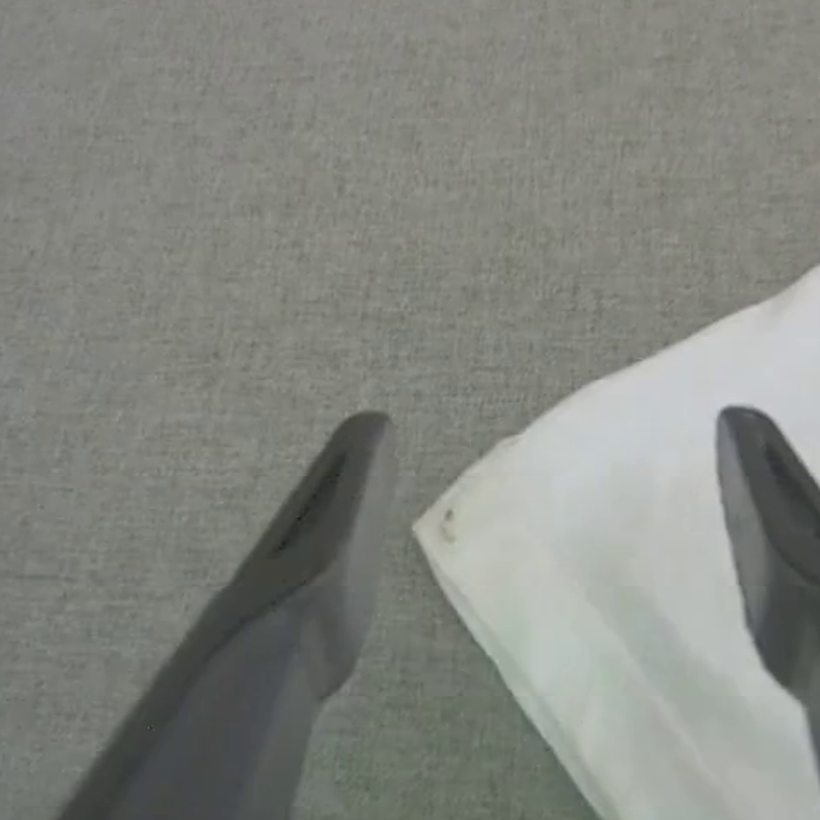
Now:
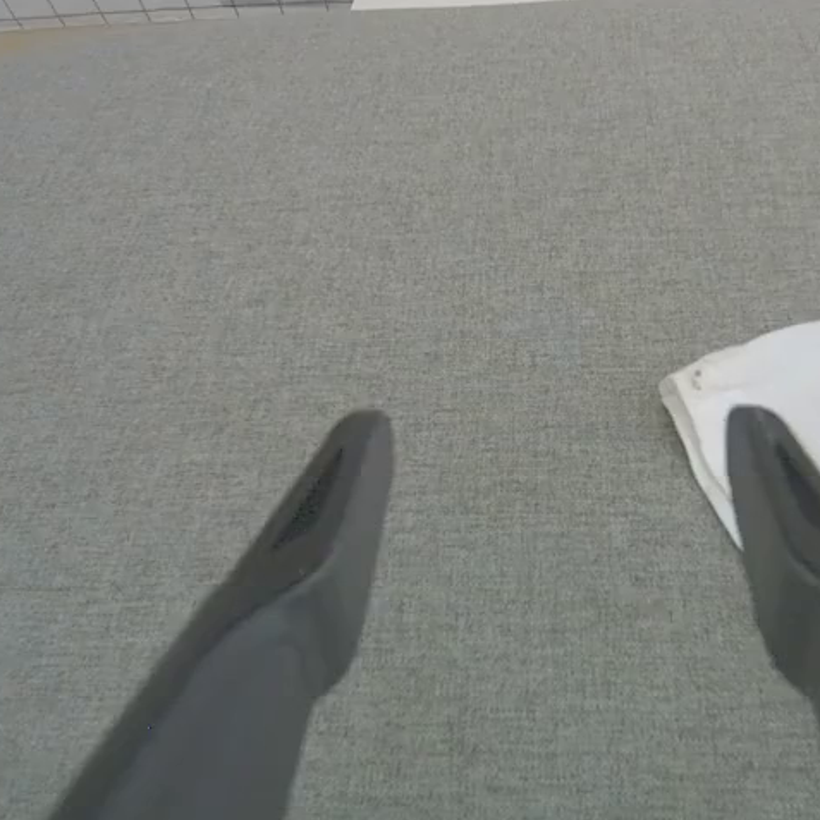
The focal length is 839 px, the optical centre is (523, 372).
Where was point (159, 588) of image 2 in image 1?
[145, 584]
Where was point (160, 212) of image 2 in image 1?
[135, 80]
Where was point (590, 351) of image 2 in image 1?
[672, 292]
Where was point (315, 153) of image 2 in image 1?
[323, 0]
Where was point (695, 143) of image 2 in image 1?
out of view
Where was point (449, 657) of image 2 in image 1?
[489, 695]
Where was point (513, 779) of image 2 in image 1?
out of view
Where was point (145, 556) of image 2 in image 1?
[128, 541]
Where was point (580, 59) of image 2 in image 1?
out of view
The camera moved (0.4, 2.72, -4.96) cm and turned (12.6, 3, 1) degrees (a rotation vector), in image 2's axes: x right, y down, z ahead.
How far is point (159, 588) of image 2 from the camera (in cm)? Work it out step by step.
Same point in image 1: (145, 584)
Lens distortion: small
With the camera's turn undone = (145, 584) rotated by (-12.6, -3, -1) degrees = (60, 813)
Parallax in y = 813 - 588 = 225 px
Pixels from centre = 813 - 372 = 441 px
Depth = (focal length × move down - pixels from centre × move ahead) / parallax = (839 × 2.72 - 441 × (-4.96)) / 225 = (2282.08 - (-2187.36)) / 225 = 4469.44 / 225 = 19.9 cm
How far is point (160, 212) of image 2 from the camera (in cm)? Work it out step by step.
Same point in image 1: (135, 80)
Lens distortion: small
With the camera's turn undone = (135, 80) rotated by (-12.6, -3, -1) degrees = (98, 277)
Parallax in y = 277 - 212 = 65 px
Pixels from centre = 277 - 372 = -95 px
Depth = (focal length × move down - pixels from centre × move ahead) / parallax = (839 × 2.72 - (-95) × (-4.96)) / 65 = (2282.08 - 471.2) / 65 = 1810.88 / 65 = 27.9 cm
